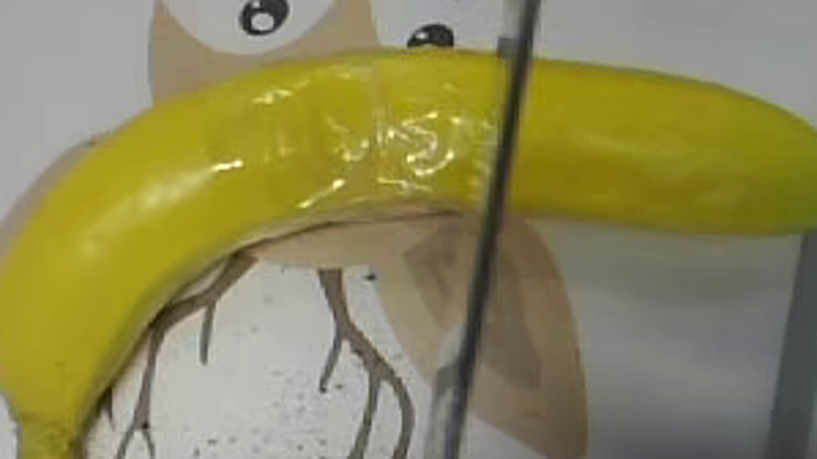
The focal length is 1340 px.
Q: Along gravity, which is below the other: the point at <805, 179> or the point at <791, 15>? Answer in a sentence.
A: Of the point at <805, 179> and the point at <791, 15>, the point at <791, 15> is lower.
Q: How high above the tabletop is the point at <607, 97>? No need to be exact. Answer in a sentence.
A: The point at <607, 97> is 0.04 meters above the tabletop.
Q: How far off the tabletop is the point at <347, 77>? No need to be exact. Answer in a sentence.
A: Relative to the tabletop, the height of the point at <347, 77> is 0.04 meters.
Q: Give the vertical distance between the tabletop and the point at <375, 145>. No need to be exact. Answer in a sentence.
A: Relative to the tabletop, the height of the point at <375, 145> is 0.04 meters.
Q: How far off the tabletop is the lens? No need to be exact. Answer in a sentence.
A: The camera is 0.29 meters above the tabletop.
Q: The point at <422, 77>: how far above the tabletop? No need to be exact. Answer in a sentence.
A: Relative to the tabletop, the height of the point at <422, 77> is 0.04 meters.
